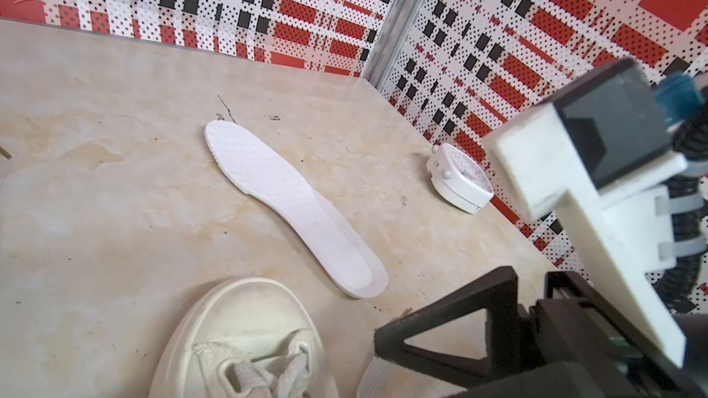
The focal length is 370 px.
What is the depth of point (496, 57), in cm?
61.7
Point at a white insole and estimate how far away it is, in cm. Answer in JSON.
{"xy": [292, 199], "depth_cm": 37.3}
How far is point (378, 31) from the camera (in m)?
0.718
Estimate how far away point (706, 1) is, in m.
0.442
